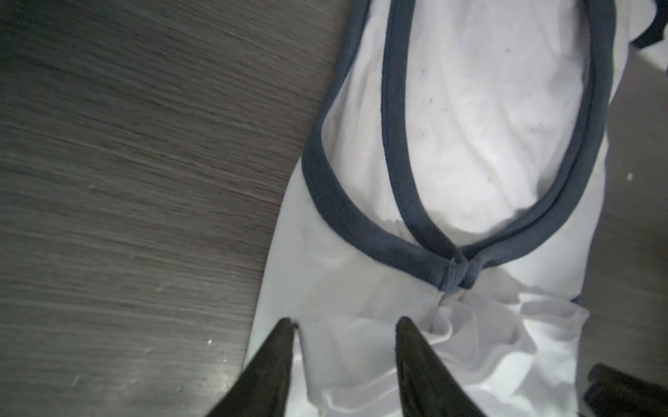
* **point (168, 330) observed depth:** 12 cm
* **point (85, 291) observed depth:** 11 cm
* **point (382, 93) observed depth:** 13 cm
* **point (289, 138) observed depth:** 13 cm
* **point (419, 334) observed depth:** 8 cm
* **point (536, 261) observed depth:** 17 cm
